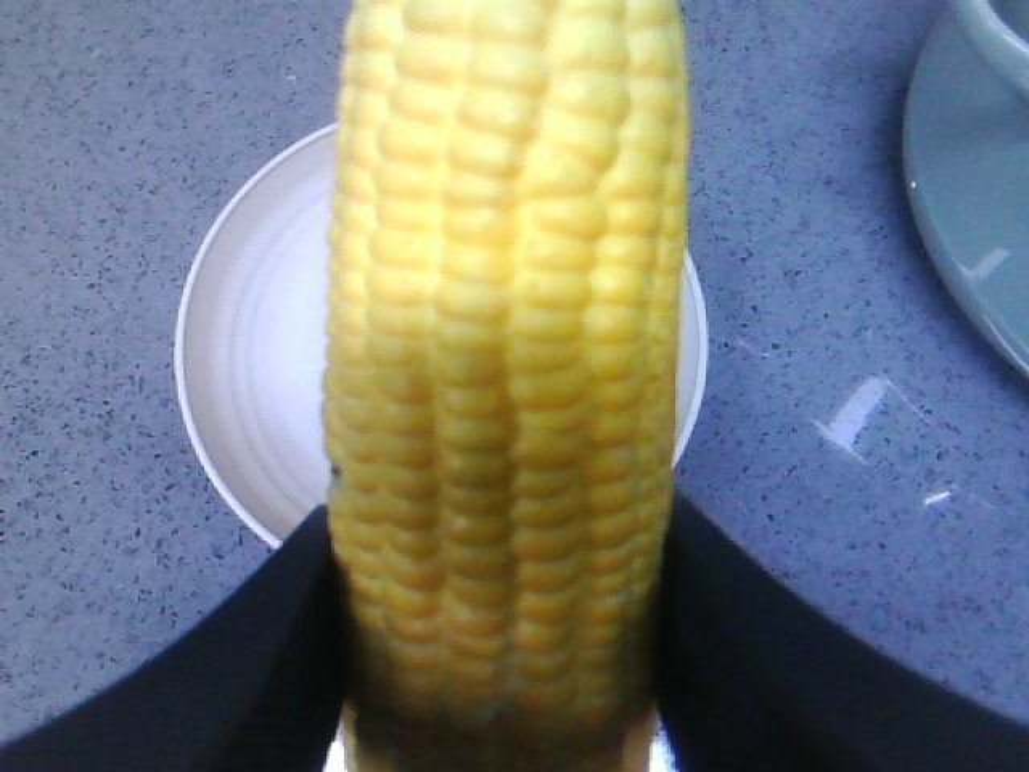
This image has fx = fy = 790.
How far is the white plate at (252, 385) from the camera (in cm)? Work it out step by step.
Actual span ≈ 13.2 cm
Edges: (250, 524), (256, 175)
Apparent span = √((256 - 250)² + (524 - 175)²) = 349 px
Depth = focal length · actual span / apparent span = 790 · 13.2 / 349 = 29.9 cm
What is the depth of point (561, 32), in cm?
7.9
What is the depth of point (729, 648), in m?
0.084
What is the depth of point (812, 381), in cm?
31.2
